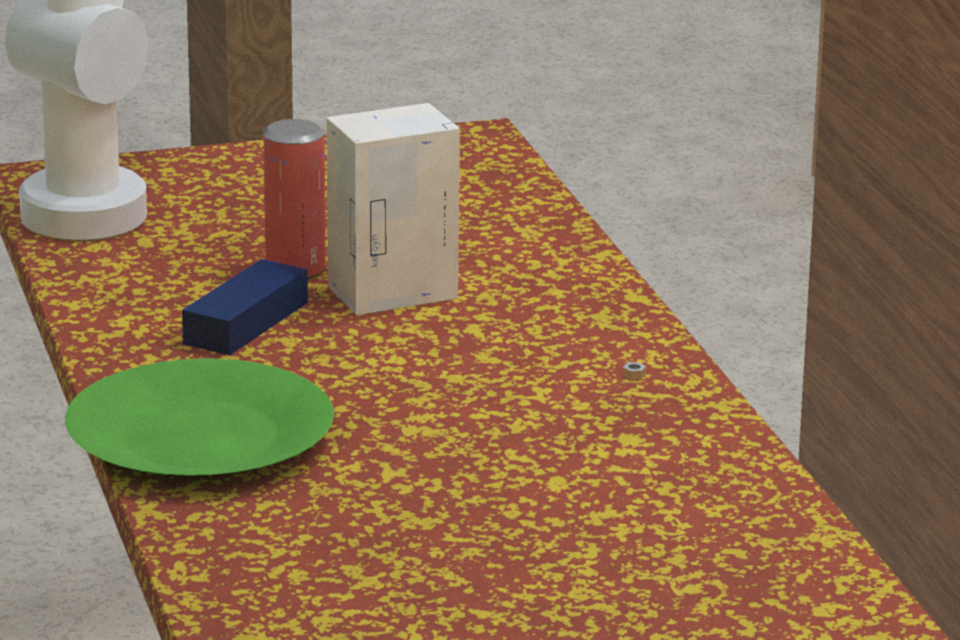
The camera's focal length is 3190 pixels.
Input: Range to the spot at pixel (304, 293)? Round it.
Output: Around 274cm
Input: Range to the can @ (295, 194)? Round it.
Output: Around 275cm
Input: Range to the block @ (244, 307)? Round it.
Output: Around 266cm
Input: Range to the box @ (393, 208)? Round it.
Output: Around 270cm
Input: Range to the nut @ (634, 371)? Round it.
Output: Around 261cm
